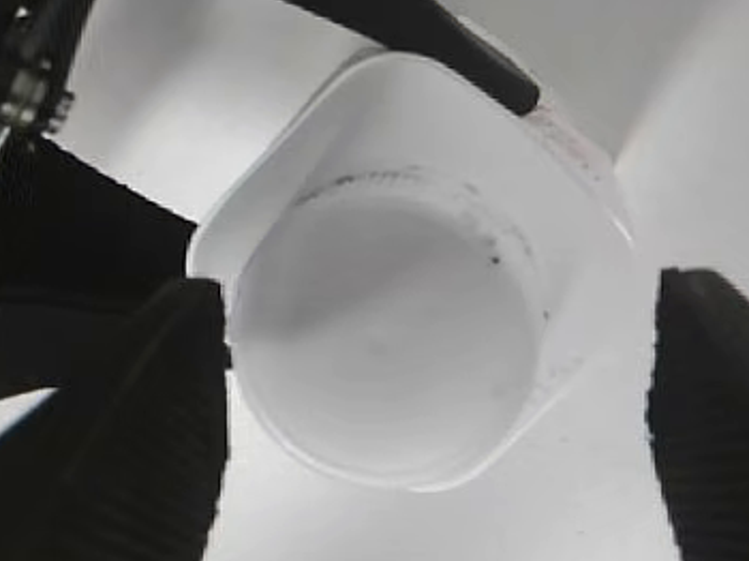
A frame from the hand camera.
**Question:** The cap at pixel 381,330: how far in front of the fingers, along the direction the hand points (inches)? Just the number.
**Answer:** 0.4

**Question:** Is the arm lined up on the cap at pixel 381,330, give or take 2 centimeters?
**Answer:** yes

